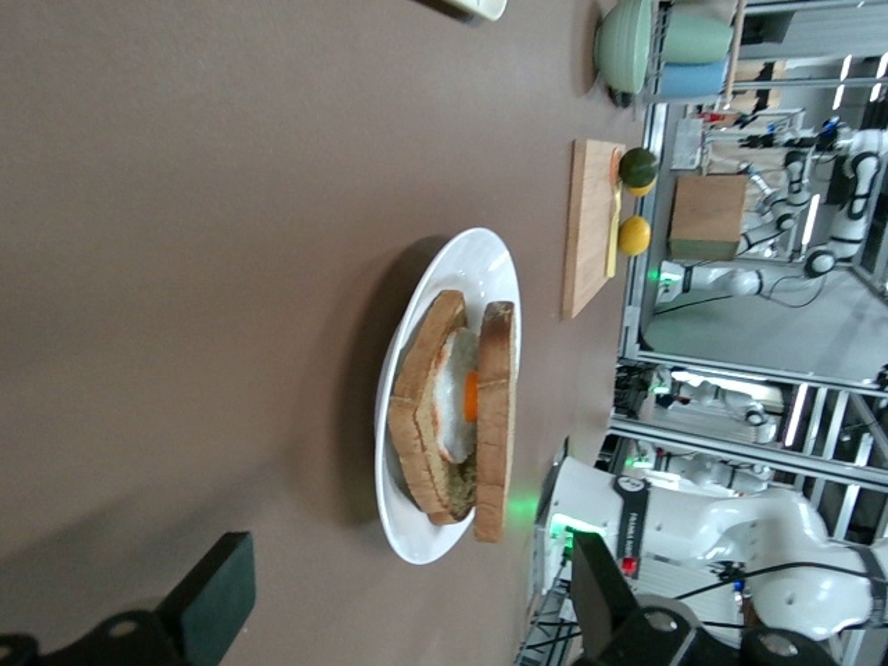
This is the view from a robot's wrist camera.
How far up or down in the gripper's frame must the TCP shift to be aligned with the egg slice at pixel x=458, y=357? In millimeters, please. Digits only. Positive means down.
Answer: -35
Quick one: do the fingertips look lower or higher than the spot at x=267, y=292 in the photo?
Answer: Lower.
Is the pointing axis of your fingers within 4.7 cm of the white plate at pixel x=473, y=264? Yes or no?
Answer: No.
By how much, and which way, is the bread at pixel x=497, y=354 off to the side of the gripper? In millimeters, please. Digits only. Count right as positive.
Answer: 38
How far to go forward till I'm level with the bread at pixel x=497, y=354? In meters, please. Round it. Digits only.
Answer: 0.15
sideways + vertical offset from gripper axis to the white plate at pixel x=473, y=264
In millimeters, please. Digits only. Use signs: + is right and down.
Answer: (27, -95)
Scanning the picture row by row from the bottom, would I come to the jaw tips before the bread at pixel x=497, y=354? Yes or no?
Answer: Yes.
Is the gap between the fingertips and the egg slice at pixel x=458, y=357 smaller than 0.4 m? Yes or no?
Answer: Yes.
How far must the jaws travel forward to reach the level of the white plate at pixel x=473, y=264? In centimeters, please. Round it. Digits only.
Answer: 21
